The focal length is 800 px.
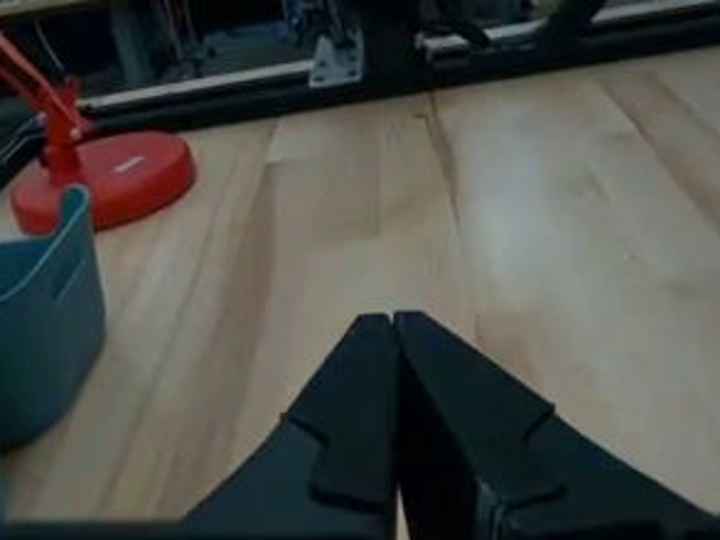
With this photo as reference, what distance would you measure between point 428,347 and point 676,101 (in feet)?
1.89

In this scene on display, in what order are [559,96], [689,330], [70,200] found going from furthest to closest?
[559,96], [70,200], [689,330]

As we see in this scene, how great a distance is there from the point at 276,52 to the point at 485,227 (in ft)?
11.25

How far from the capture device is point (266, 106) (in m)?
0.73

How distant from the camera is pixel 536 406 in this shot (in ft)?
0.26

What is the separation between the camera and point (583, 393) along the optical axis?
342mm

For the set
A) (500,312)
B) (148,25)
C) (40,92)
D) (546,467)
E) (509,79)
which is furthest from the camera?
(148,25)

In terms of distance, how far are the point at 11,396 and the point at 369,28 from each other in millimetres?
470

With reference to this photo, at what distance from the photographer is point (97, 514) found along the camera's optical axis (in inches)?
12.81

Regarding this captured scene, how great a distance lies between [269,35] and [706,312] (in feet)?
12.07

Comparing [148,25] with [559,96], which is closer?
[559,96]

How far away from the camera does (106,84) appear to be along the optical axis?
10.209ft

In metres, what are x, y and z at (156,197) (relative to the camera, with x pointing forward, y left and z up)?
(0.588, 0.154, 0.055)

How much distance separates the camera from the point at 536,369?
362 mm

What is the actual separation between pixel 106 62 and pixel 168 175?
108.07 inches

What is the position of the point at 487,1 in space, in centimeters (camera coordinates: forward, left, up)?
(331.1, -53.4, 113.3)

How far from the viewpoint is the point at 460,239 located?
47.3 cm

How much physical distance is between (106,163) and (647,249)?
40.7cm

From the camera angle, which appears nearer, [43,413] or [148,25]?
[43,413]

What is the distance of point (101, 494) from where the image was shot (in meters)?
0.33

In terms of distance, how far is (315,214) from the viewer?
53.6 cm

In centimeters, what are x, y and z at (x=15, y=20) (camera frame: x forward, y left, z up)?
(246.1, 111.8, 80.9)

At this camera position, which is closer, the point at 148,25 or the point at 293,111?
the point at 293,111
